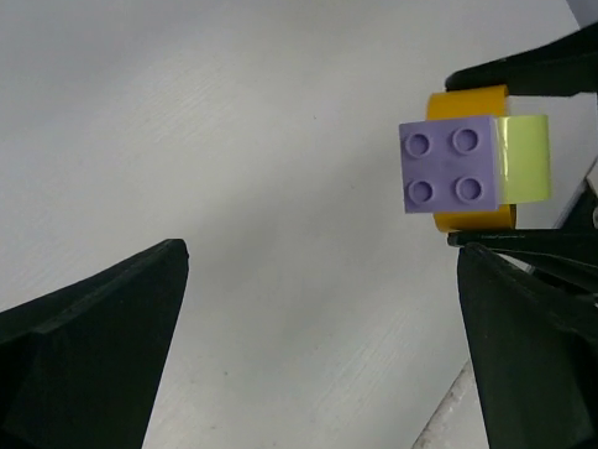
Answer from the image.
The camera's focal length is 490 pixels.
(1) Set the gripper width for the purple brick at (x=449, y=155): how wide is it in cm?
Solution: approximately 3.1 cm
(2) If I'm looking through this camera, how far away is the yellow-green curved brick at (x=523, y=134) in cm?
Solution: approximately 17.1 cm
